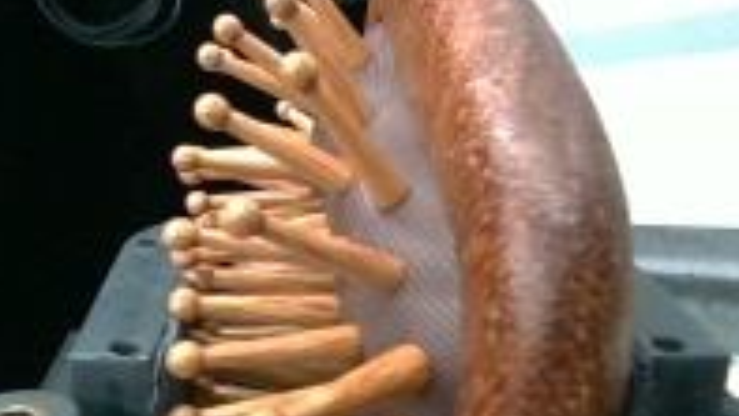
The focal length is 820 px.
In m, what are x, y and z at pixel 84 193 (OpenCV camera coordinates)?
(-0.498, -0.026, 1.378)

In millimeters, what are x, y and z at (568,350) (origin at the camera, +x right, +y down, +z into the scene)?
(16, 11, 67)

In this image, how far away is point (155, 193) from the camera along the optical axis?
4.852 feet

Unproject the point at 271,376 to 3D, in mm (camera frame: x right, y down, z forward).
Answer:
(-11, 19, 88)

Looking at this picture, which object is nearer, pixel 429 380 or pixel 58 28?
pixel 429 380

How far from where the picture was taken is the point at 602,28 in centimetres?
142.7

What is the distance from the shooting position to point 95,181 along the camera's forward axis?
139.3 cm

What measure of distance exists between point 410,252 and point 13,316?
1.35 m

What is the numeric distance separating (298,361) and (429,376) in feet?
0.05

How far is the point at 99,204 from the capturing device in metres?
1.40

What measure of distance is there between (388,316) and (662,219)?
1.58 metres

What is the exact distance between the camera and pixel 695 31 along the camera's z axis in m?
1.35

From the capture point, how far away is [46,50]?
51.94 inches

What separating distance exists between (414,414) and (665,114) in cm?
146.8

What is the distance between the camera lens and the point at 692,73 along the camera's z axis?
4.574 ft

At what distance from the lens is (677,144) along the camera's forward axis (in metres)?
1.48

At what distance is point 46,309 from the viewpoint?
1328 millimetres

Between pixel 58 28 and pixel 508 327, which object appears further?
pixel 58 28

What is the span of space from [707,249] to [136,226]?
1.05 m
